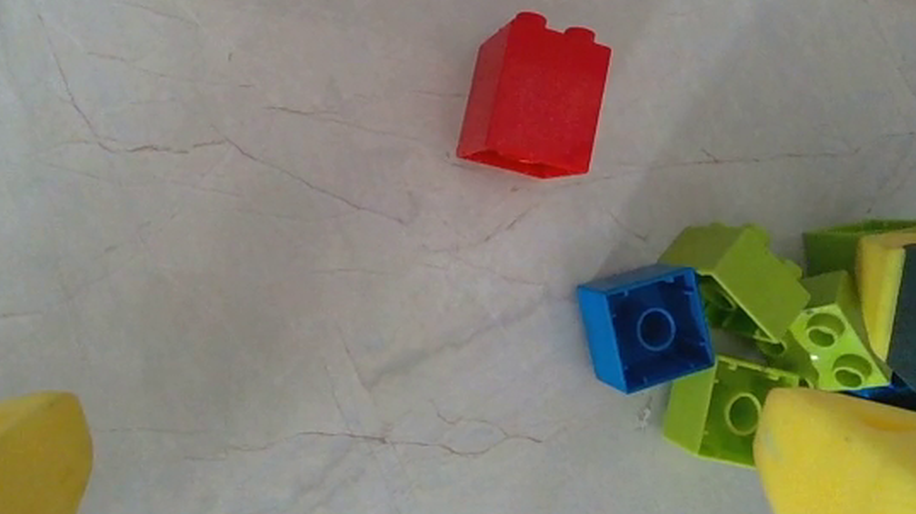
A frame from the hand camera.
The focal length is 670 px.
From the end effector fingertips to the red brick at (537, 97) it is 0.12 m.
